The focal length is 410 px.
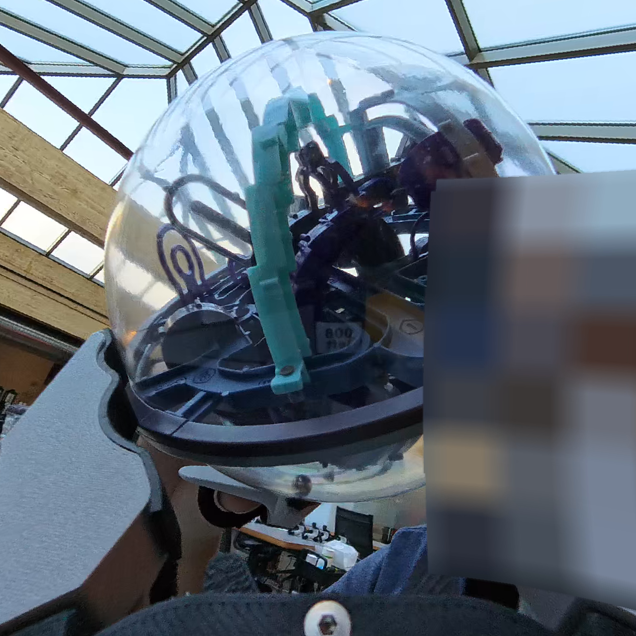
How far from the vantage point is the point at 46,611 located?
0.055 meters

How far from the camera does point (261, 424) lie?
9.3 centimetres

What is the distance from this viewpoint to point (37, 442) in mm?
83

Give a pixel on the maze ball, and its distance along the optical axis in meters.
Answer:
(275,259), 0.094 meters

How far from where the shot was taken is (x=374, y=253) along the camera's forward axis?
3.77 inches

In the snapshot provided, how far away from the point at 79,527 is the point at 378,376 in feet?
0.198

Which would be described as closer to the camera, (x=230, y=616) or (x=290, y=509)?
(x=230, y=616)

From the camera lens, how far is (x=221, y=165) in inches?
4.27

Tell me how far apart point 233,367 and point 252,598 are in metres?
0.054

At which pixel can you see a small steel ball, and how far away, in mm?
(303, 482), 99 mm

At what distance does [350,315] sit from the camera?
3.67 inches

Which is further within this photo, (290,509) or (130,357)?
(290,509)

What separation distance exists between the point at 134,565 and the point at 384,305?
68 millimetres

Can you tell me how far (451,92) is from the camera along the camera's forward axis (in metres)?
0.113

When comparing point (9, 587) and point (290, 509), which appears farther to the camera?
point (290, 509)

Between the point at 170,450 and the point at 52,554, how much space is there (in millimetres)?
38

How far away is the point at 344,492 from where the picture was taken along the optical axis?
0.108 metres

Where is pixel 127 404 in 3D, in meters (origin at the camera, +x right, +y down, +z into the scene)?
(-0.047, 0.022, 0.103)

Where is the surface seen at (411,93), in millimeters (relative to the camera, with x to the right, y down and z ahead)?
(26, -59, 112)
